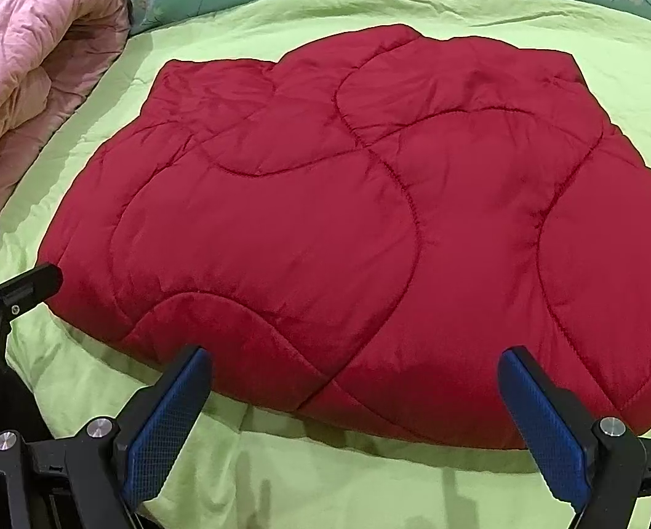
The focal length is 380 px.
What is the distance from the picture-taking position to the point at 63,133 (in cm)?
56.6

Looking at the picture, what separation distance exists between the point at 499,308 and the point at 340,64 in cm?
22.9

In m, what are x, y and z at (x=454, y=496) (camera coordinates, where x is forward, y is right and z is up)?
(0.166, 0.065, -0.125)

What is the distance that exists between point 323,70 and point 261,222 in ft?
0.53

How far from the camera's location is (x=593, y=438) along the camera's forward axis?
0.07m

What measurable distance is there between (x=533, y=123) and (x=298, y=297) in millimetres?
172

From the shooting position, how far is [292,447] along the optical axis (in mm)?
212

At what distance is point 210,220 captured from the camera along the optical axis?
20.6 cm

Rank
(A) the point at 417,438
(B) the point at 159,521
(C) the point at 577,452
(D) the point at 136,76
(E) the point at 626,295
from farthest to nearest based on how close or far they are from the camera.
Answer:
(D) the point at 136,76
(B) the point at 159,521
(A) the point at 417,438
(E) the point at 626,295
(C) the point at 577,452

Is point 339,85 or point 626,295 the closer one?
point 626,295

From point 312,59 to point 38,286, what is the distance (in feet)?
0.89

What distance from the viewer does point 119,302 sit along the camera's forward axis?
0.23 meters

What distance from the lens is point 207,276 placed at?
0.19m

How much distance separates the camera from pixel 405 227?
17.6 centimetres

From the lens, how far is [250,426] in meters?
0.23

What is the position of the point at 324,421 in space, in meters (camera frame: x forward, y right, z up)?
(0.188, -0.001, -0.082)

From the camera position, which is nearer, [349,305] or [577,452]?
[577,452]

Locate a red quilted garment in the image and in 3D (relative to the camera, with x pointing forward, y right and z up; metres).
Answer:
(362,226), at (0.180, 0.018, 0.018)
